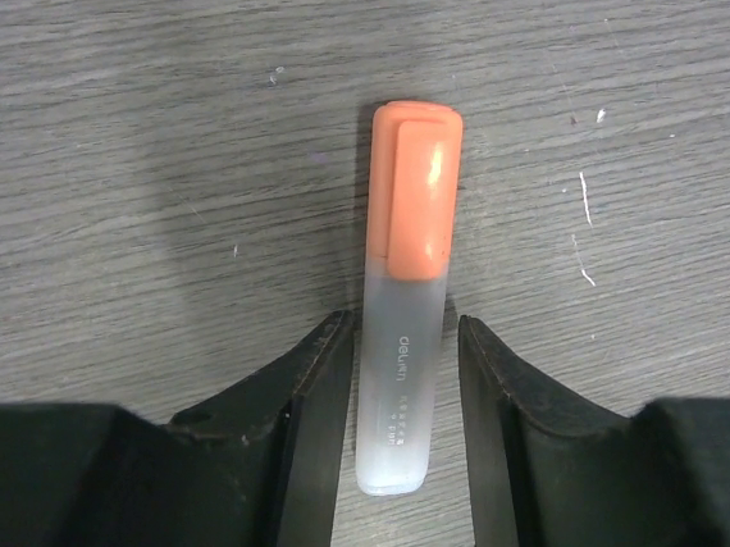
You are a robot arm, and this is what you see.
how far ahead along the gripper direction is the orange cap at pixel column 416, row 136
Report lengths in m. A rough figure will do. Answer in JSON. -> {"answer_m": 0.02}
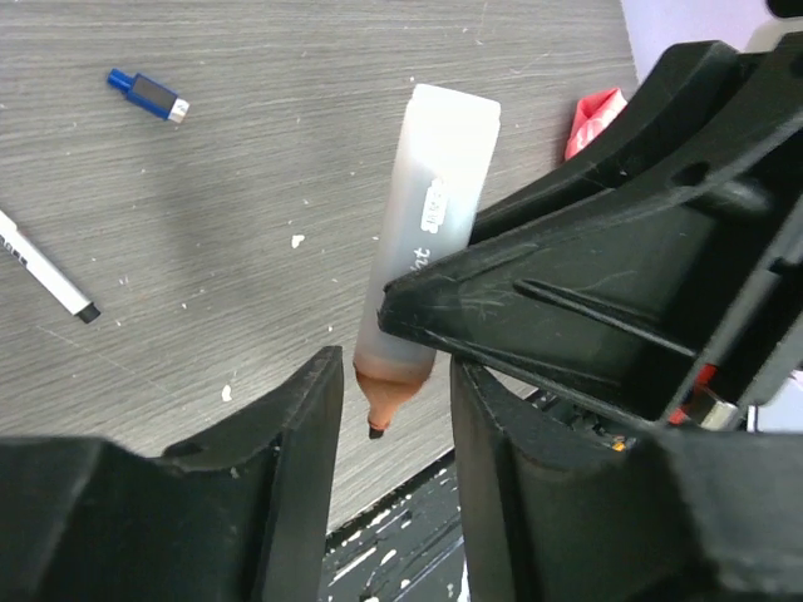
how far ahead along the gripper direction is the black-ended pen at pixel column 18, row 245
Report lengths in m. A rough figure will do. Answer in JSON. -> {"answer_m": 0.09}
